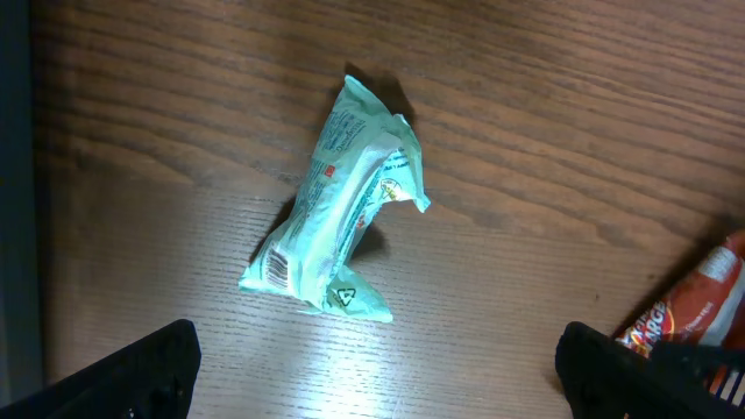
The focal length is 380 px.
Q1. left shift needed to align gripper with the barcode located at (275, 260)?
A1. yep

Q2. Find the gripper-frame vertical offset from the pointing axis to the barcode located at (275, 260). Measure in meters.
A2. 0.029 m down

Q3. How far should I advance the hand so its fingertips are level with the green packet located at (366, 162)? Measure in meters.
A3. 0.089 m

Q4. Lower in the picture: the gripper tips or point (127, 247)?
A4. the gripper tips

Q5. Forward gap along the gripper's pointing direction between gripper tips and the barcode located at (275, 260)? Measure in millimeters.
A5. 82 mm

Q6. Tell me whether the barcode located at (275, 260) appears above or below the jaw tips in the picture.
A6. above

